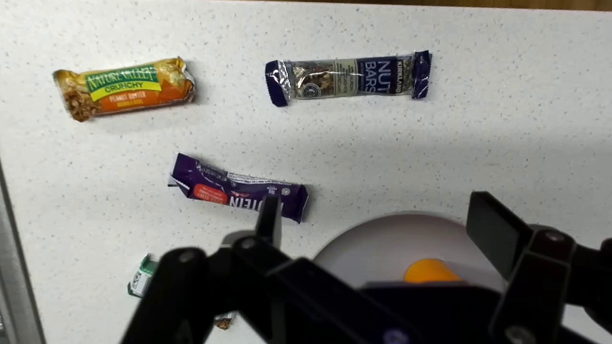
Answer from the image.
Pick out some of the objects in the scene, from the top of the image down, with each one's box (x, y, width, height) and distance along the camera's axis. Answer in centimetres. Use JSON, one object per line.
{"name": "Kirkland nut bar", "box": [265, 51, 166, 56], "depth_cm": 34.4}
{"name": "Kirkland nut bar", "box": [53, 57, 142, 65], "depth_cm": 33.2}
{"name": "Kirkland nut bar", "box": [168, 153, 140, 70], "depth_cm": 36.1}
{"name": "gray bowl", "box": [314, 212, 191, 78], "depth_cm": 41.8}
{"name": "Kirkland nut bar", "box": [128, 254, 108, 76], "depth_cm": 40.3}
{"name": "orange object", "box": [404, 258, 57, 25], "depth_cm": 40.2}

